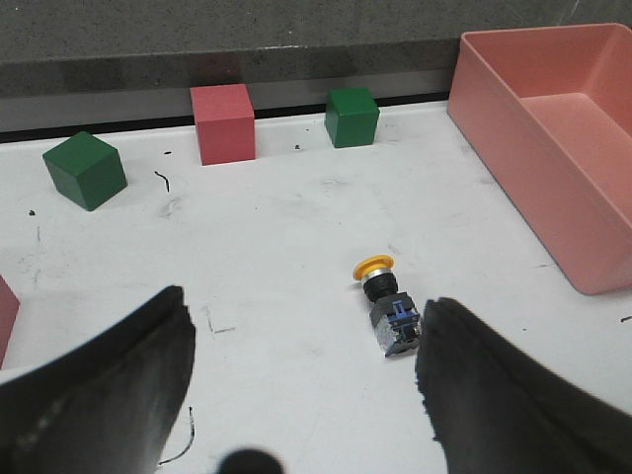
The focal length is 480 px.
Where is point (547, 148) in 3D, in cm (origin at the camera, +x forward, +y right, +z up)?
(45.2, 21.4, 6.2)

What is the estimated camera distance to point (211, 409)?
35.6 centimetres

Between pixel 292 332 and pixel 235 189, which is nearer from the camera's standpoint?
pixel 292 332

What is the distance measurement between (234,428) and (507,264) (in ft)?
0.957

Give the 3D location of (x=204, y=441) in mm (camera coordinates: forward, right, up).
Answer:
(342, -78, -159)

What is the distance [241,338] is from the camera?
396 mm

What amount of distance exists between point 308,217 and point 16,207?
0.921ft

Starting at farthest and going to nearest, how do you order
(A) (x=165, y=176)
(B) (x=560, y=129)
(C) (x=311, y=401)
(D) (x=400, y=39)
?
(B) (x=560, y=129) → (D) (x=400, y=39) → (A) (x=165, y=176) → (C) (x=311, y=401)

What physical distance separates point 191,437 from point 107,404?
0.303 m

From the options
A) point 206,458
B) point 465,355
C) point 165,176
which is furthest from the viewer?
point 165,176

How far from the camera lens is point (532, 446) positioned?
0.072 metres

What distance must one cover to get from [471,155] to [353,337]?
0.940 feet

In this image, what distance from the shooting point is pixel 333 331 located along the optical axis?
0.408 meters

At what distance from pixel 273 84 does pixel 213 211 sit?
177 millimetres

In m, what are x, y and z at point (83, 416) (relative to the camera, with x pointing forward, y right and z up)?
(0.068, -0.032, -0.028)

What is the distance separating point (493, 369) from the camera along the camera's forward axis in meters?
0.084

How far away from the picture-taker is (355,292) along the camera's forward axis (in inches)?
17.18

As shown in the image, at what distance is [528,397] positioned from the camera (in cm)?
7.4

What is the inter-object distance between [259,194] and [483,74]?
27.6cm

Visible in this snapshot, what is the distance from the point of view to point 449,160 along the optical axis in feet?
1.862

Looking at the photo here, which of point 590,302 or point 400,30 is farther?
point 400,30

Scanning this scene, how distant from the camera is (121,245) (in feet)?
1.474

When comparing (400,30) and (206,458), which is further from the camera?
(400,30)
